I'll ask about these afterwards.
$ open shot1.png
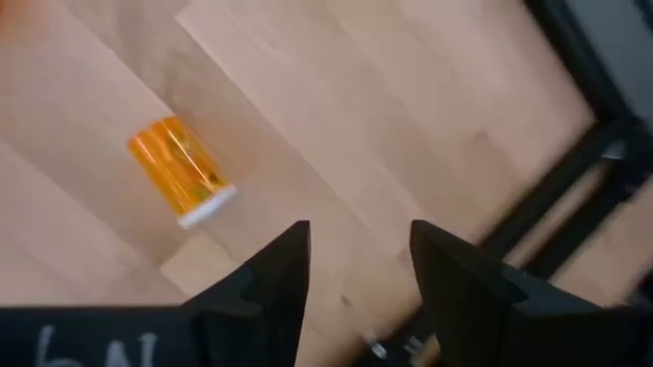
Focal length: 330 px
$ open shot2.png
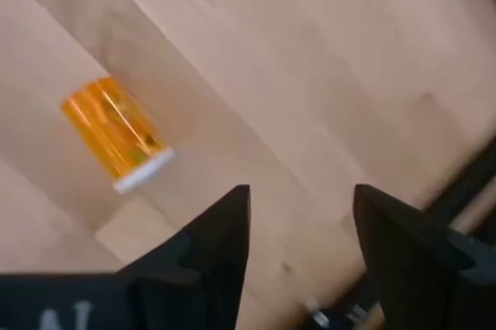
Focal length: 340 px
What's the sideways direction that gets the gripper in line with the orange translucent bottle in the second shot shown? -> Left.
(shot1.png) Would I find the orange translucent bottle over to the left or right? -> Left.
